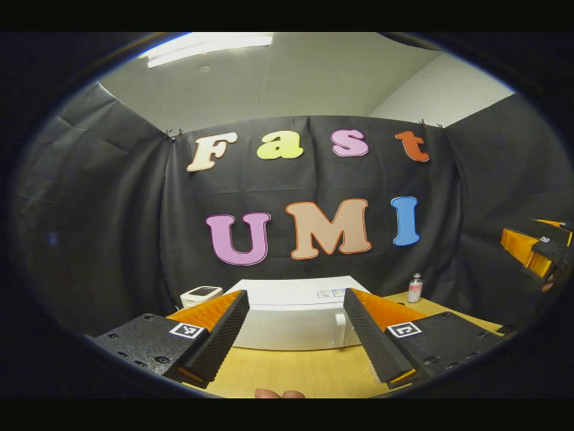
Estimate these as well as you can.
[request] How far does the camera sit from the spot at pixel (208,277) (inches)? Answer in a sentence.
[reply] From the viewpoint of this photo, the spot at pixel (208,277) is 32.1in away.
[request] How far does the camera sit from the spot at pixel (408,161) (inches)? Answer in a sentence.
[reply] From the viewpoint of this photo, the spot at pixel (408,161) is 31.2in away.
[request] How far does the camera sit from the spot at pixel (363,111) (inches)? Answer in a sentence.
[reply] From the viewpoint of this photo, the spot at pixel (363,111) is 68.5in away.
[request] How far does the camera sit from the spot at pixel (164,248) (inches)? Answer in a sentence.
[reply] From the viewpoint of this photo, the spot at pixel (164,248) is 31.7in away.
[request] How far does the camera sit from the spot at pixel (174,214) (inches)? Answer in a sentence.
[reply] From the viewpoint of this photo, the spot at pixel (174,214) is 33.3in away.
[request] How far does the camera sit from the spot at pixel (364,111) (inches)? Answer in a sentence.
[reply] From the viewpoint of this photo, the spot at pixel (364,111) is 68.2in away.
